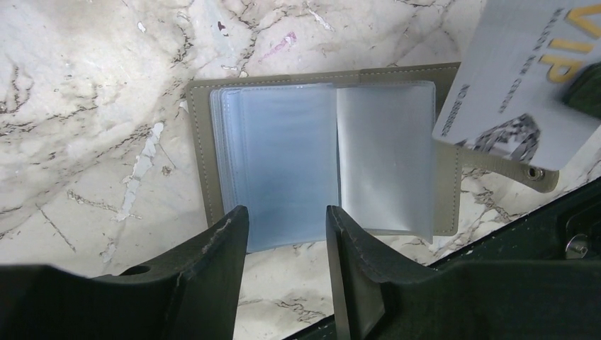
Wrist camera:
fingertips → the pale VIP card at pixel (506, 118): 0.101m
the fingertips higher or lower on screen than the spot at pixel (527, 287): higher
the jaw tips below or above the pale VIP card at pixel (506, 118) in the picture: below
